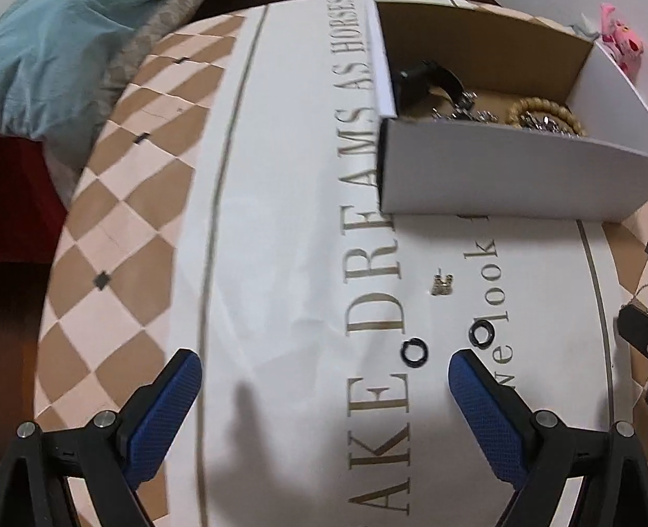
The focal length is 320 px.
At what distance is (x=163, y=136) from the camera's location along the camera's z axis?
0.215 metres

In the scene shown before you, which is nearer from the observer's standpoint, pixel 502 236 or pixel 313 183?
pixel 502 236

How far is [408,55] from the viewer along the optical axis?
0.181 m

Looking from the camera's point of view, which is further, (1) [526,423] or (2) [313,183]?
(2) [313,183]

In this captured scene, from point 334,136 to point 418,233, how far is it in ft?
0.274

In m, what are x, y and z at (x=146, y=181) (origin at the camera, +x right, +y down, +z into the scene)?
(-0.127, -0.058, 0.198)

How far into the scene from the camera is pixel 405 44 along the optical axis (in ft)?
0.566

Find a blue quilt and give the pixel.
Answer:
(35, 37)

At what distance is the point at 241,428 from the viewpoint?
0.135 metres

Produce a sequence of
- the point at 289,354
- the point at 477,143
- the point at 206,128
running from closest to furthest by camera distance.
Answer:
the point at 477,143 < the point at 289,354 < the point at 206,128

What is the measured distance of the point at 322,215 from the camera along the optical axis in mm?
172

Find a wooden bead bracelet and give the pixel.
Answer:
[548, 108]

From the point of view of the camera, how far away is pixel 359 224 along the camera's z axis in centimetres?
16.8

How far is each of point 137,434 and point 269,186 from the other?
5.93 inches

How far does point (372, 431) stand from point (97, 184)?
26.2 centimetres

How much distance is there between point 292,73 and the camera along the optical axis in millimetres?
224

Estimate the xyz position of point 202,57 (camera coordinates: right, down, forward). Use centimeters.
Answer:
(-12.2, -20.8, 25.6)

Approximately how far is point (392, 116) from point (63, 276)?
0.239m

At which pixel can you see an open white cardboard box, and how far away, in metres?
[504, 178], 0.127 metres

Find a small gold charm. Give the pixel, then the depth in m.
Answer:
[442,285], 0.151 m

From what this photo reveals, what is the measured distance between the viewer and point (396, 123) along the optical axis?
0.341ft
